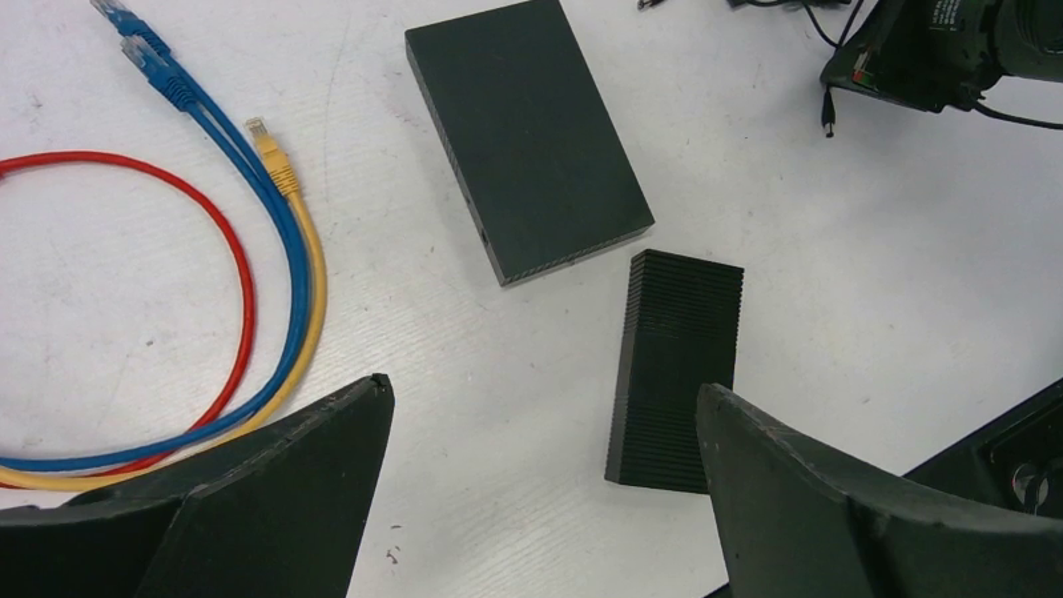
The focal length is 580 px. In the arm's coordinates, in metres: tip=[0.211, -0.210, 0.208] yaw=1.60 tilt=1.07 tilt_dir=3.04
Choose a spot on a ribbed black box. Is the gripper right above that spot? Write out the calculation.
Ribbed black box: pixel (683, 292)
Where the gripper would land: (479, 411)
Offset right in the picture ~ 0.118 m
Offset up in the picture ~ 0.072 m
Picture right, in the arm's axes = (cos(yaw), sin(yaw)) = (cos(1.60), sin(1.60)) = (-0.029, 1.000)
Picture up, in the arm's axes = (-sin(yaw), cos(yaw)) = (-1.000, -0.029)
Move = offset right * picture right + offset up * picture up = 0.118 * (-0.029, 1.000) + 0.072 * (-1.000, -0.029) = (-0.075, 0.116) m
Goal = tip + move = (0.211, -0.210) + (-0.075, 0.116) = (0.136, -0.094) m
Distance to move = sqrt((-0.075)**2 + 0.116**2) = 0.138 m
Lined up (within 0.02 m)? 0.138 >= 0.02, so no
